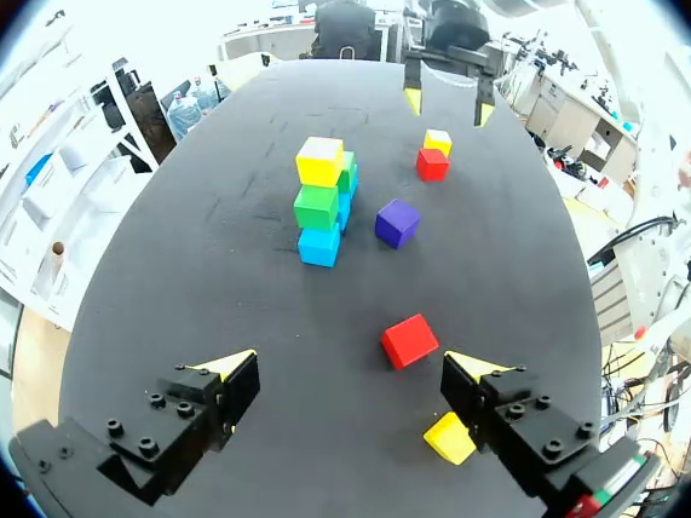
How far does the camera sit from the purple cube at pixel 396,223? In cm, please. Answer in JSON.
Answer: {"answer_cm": 22.5}
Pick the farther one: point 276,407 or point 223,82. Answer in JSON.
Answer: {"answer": "point 223,82"}
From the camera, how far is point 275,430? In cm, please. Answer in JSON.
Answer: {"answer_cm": 16.2}
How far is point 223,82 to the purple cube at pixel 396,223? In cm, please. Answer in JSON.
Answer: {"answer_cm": 176.5}
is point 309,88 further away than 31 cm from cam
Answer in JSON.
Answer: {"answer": true}
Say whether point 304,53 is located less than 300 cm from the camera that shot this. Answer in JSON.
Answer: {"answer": true}
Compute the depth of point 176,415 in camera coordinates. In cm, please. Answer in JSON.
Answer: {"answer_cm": 4.9}
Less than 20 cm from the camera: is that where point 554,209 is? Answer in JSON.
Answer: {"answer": false}
